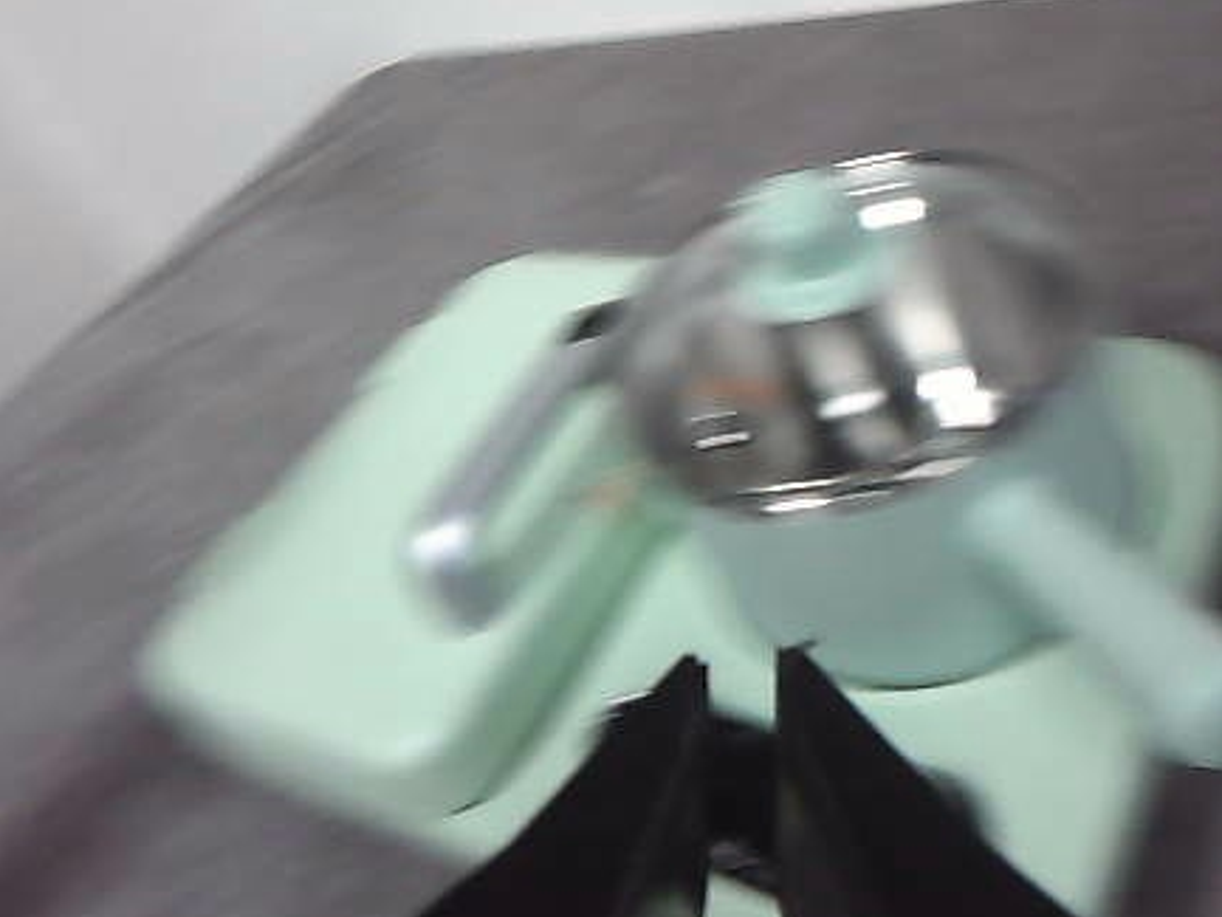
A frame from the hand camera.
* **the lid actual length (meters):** 0.145
